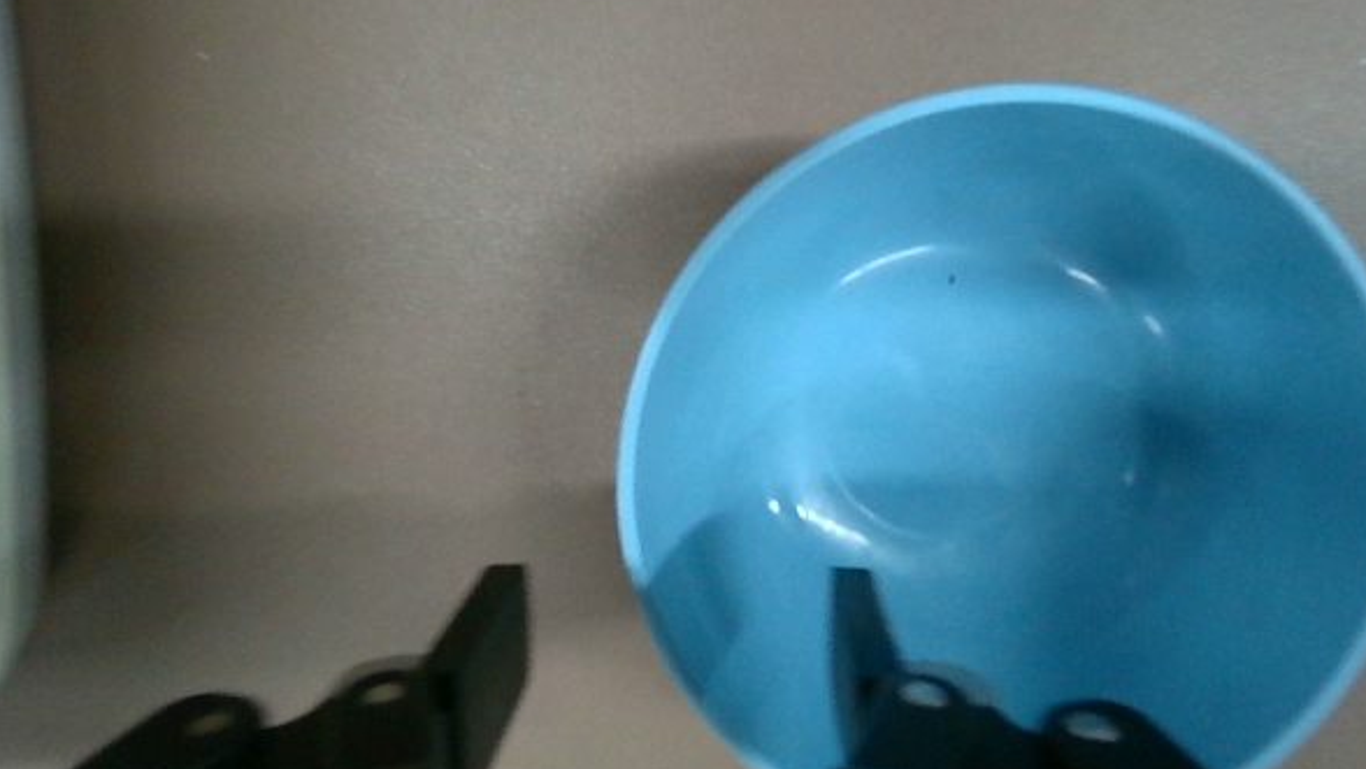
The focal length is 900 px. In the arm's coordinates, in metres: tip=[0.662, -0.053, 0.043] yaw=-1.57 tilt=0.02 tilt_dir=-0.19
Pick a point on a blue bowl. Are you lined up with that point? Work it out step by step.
Blue bowl: at (1027, 440)
Going straight down, the gripper lands at: (675, 647)
Offset right in the picture ≈ 0.077 m
Offset up in the picture ≈ 0.029 m
Picture right, in the arm's axes = (cos(yaw), sin(yaw)) = (cos(-1.57), sin(-1.57)) = (0.001, -1.000)
Picture up, in the arm's axes = (-sin(yaw), cos(yaw)) = (1.000, 0.001)
Move = offset right · picture right + offset up · picture up = 0.077 · (0.001, -1.000) + 0.029 · (1.000, 0.001) = (0.029, -0.077) m
New position = tip + move = (0.662, -0.053) + (0.029, -0.077) = (0.691, -0.130) m
Length of the move = √(0.029² + (-0.077)²) = 0.082 m
Lined up (within 0.02 m)? 0.082 ≥ 0.02, so no
